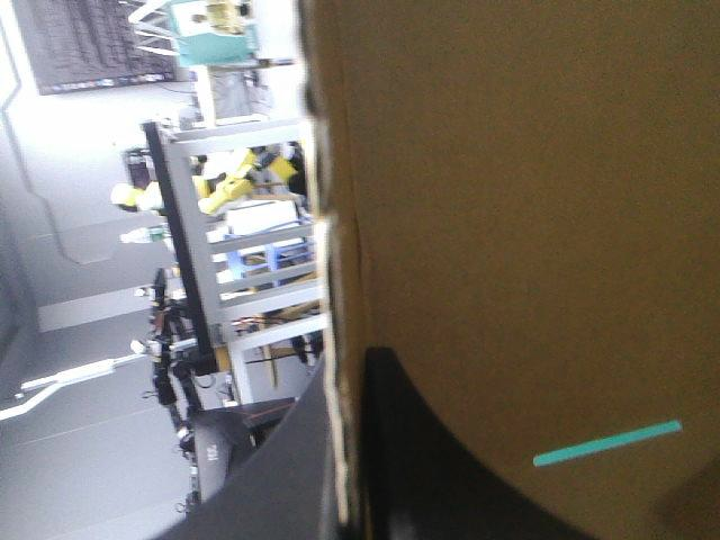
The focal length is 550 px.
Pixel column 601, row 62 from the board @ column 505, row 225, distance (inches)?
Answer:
2.1 in
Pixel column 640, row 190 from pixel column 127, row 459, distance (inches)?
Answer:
128.3 in
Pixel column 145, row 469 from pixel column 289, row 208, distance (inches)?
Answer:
61.7 in
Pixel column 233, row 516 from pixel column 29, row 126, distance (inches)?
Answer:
156.6 in
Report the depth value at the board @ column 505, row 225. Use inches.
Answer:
6.5 in
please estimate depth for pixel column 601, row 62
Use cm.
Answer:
16.2 cm
